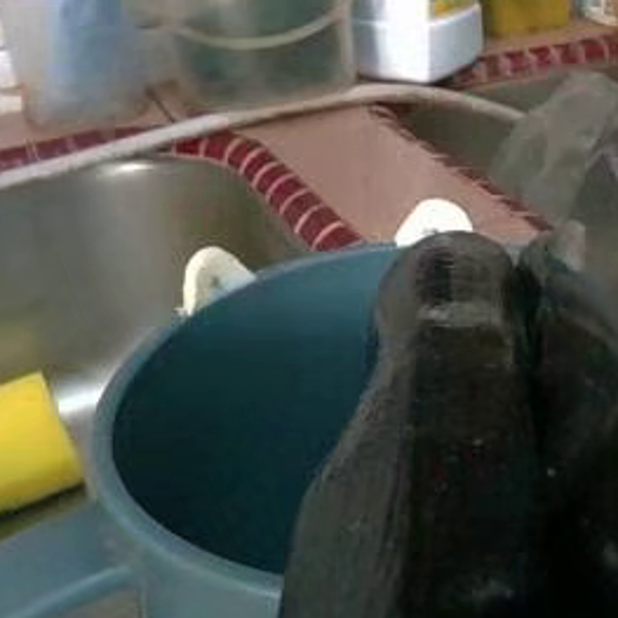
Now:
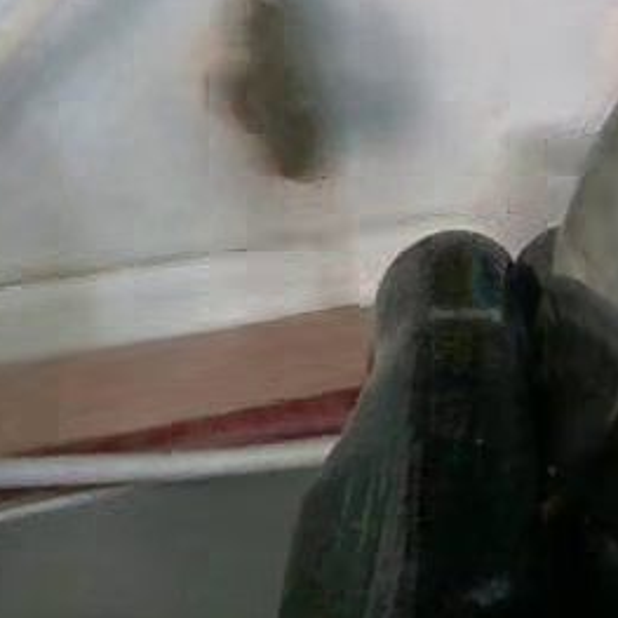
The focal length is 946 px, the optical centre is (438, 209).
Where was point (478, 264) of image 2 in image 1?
on the gripper
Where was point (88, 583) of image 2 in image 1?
out of view
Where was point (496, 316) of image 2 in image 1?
on the gripper
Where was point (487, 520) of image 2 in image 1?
on the gripper
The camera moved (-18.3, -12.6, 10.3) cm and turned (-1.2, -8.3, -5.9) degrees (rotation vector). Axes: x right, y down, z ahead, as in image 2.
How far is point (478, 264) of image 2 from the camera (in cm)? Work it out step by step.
In image 1: it moves with the camera, so can't triangulate
Estimated depth ≈ 8.6 cm
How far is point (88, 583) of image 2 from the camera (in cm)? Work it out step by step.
In image 1: out of view, so can't triangulate
Estimated depth ≈ 36.6 cm
